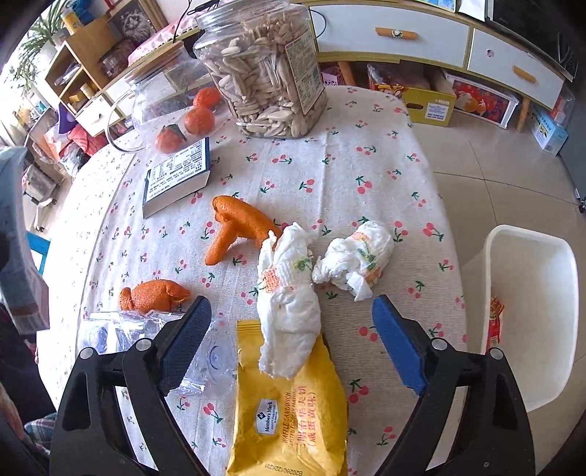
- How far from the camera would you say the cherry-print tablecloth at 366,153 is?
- 0.19 m
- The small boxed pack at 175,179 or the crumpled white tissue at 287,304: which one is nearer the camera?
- the crumpled white tissue
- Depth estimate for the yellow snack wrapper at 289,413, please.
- 0.10 m
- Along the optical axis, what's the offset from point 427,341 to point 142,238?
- 0.14 m
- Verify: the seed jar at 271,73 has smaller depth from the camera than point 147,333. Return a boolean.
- false
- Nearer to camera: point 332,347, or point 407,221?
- point 332,347
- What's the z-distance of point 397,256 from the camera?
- 0.15 m
